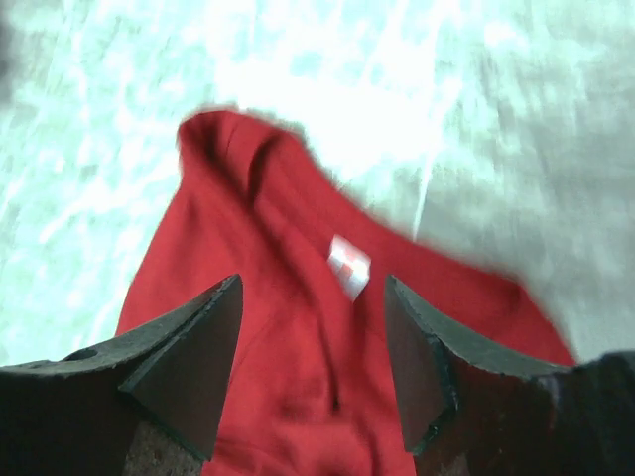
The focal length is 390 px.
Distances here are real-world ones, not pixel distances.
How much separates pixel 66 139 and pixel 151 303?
131 millimetres

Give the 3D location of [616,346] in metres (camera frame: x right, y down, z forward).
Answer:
(0.137, 0.052, 0.182)

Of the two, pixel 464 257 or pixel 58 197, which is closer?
pixel 464 257

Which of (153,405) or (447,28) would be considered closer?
(153,405)

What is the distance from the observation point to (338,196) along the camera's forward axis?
204 mm

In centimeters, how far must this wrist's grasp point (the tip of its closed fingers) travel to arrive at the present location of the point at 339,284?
6.7

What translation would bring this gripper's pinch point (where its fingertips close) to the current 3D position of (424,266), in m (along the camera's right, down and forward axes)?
(0.056, -0.003, 0.052)

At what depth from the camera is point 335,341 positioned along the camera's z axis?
0.725 feet

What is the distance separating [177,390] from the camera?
0.09 m

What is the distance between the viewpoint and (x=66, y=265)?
303 millimetres

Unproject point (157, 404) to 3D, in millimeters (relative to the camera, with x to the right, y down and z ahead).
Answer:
(-33, 33, 75)

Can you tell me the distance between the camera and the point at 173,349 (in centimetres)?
8.3

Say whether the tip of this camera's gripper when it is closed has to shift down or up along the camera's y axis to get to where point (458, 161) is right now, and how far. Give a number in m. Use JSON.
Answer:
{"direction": "up", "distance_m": 0.054}

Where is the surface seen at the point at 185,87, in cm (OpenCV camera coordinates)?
(-8.3, -8.8, 22.9)

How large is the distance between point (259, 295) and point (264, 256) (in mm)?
24

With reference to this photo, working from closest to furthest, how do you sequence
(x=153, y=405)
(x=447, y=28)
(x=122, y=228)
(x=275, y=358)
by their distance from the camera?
(x=153, y=405) → (x=447, y=28) → (x=275, y=358) → (x=122, y=228)

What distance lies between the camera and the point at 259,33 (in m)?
0.21

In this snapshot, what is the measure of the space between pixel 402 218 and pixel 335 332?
0.243 feet

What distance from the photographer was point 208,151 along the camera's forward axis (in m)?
0.23

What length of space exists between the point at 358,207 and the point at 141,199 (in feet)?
0.50

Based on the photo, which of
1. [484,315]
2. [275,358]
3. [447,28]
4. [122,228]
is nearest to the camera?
[447,28]

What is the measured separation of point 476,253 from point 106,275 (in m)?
0.26

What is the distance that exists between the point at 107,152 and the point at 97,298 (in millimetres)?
116

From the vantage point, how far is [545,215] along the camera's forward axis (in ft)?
0.59

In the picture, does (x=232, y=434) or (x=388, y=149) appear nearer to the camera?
(x=388, y=149)

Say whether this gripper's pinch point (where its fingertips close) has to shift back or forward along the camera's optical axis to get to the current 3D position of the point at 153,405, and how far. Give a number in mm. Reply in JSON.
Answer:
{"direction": "back", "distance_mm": 75}

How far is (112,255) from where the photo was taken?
28.3cm
